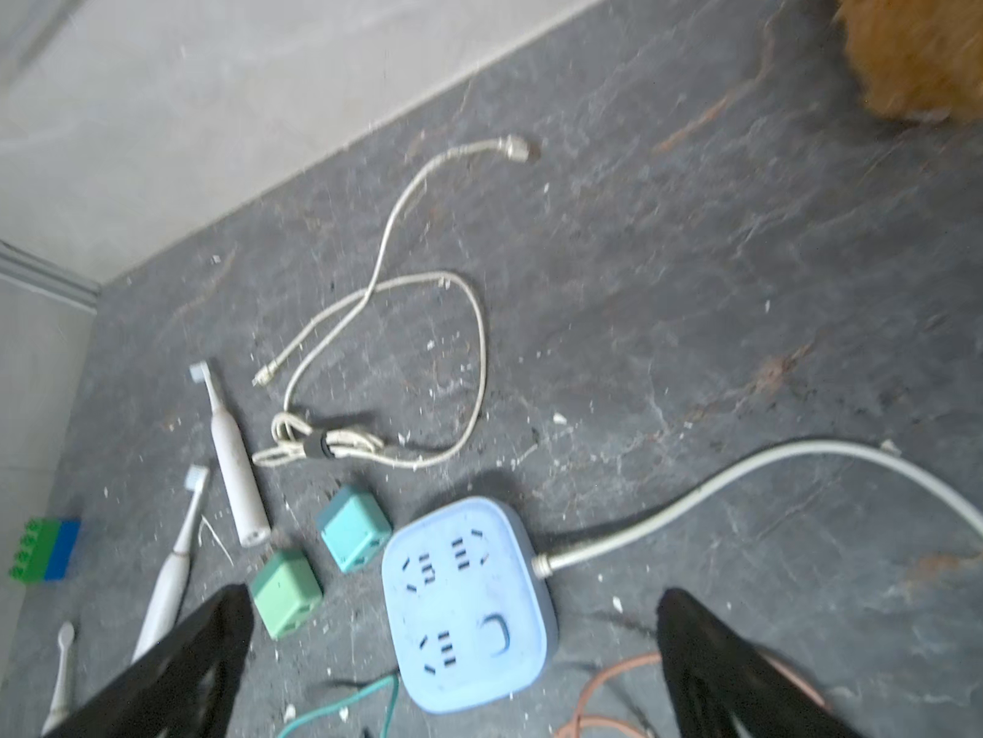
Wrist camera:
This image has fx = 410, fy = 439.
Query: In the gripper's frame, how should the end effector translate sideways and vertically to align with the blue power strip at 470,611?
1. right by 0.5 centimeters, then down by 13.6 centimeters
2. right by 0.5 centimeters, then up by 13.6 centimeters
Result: 1
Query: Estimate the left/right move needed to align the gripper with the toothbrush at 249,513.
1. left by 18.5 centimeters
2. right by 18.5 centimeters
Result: 1
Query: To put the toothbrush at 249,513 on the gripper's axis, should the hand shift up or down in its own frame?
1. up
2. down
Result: 2
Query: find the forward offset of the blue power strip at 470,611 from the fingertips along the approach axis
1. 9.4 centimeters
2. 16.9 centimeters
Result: 1
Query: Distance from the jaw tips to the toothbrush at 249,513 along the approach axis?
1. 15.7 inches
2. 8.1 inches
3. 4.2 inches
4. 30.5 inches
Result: 2
